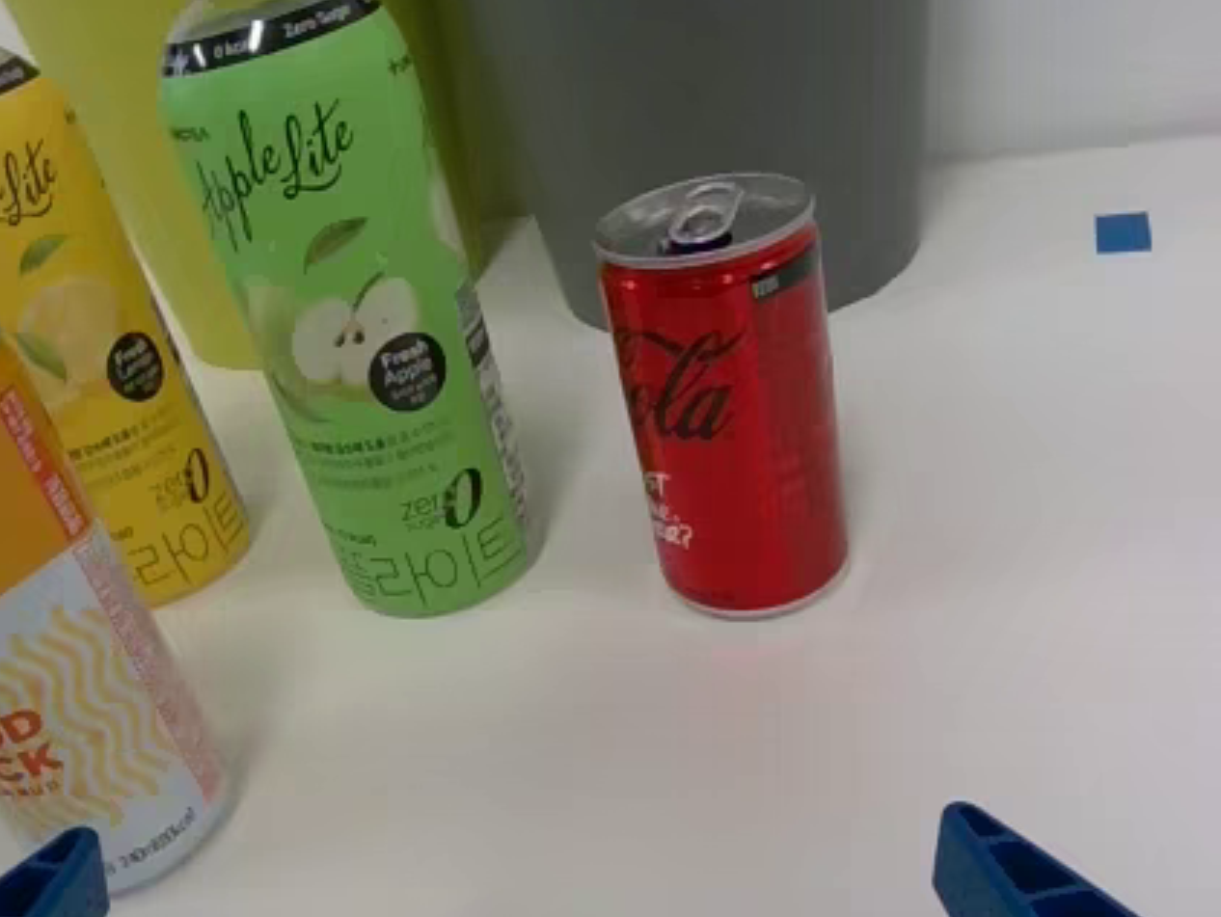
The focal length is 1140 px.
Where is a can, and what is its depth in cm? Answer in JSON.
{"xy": [716, 322], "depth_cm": 25.3}
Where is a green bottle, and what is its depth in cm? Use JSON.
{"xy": [302, 128], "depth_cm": 26.1}
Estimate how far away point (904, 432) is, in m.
0.361
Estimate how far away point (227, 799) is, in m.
0.285
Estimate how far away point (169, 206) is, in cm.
48.2
